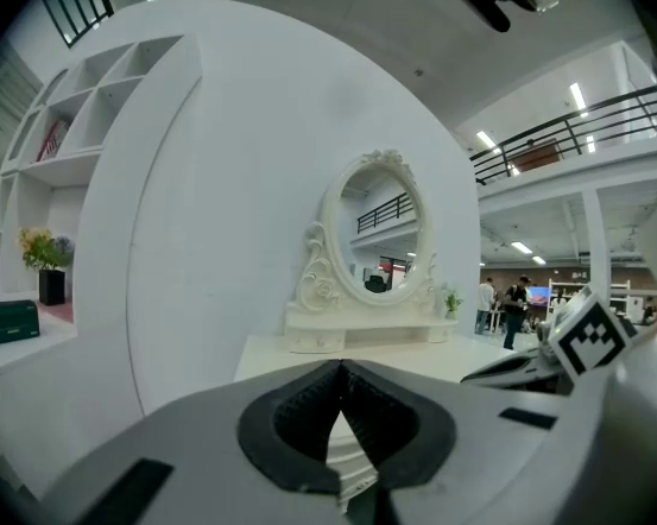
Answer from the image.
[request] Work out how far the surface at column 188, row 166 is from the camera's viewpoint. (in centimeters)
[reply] 53.6 centimeters
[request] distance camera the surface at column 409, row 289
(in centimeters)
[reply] 74.3 centimeters
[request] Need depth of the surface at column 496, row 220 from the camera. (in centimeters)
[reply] 266.7 centimeters
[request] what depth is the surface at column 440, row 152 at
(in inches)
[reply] 37.9 inches
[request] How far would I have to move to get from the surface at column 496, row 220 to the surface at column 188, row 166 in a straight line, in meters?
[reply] 4.390 meters
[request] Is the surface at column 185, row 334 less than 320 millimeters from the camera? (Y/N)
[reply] N
